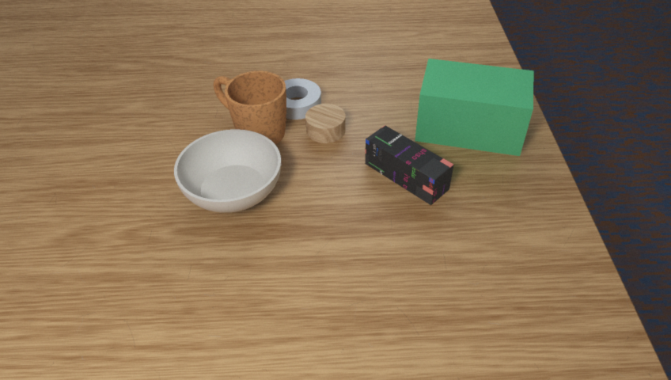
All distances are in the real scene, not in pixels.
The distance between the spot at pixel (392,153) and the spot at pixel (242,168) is 0.181 m.
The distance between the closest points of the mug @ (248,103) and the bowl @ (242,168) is 0.014 m.
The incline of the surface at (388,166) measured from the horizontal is 90 deg.
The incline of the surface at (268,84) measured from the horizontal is 87 deg.
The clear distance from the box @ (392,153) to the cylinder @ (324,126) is 0.055 m.
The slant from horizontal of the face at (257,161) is 48 deg.
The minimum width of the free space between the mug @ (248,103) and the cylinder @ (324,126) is 0.024 m.
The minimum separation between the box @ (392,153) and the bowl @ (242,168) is 0.103 m.
